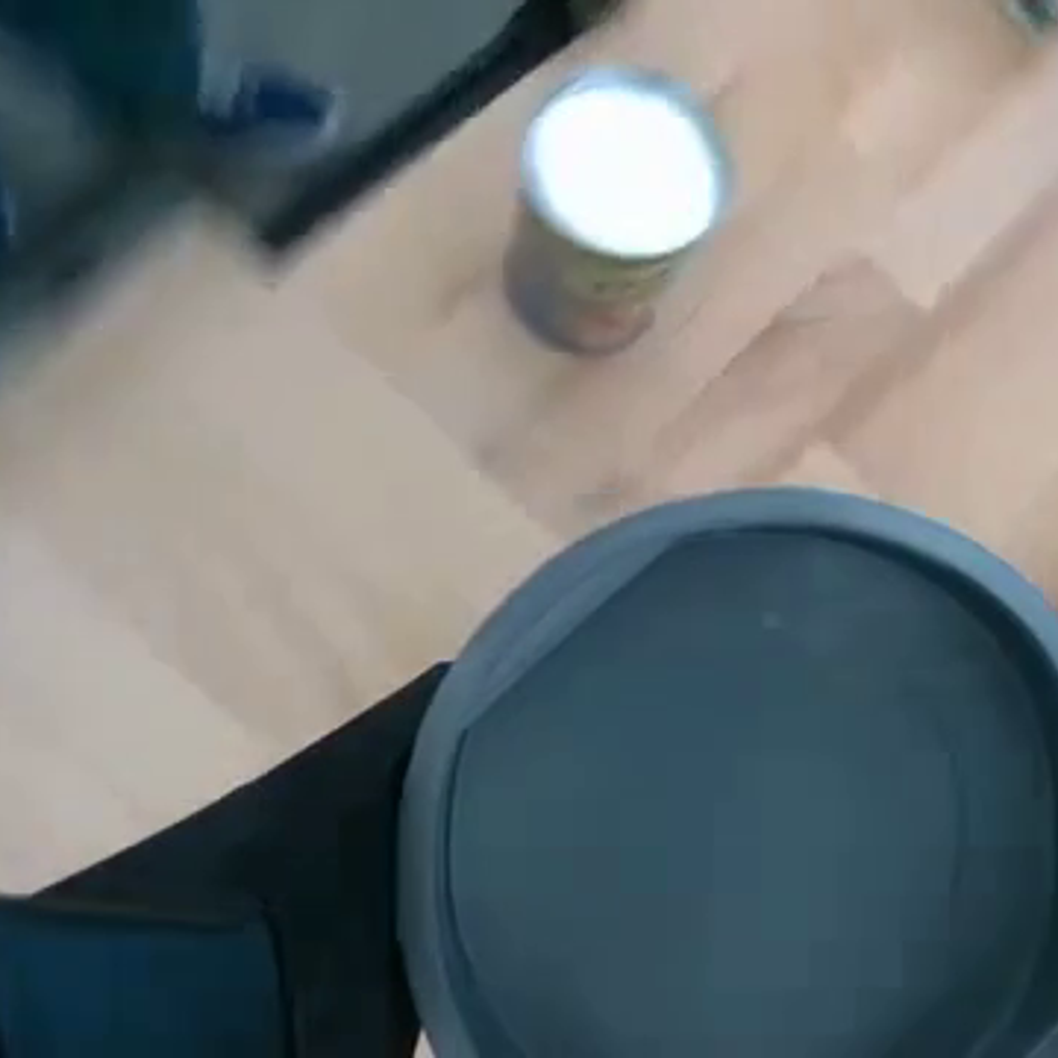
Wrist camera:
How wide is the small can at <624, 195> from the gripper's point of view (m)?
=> 0.060 metres or so.
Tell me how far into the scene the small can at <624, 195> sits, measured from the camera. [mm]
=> Depth: 303 millimetres.
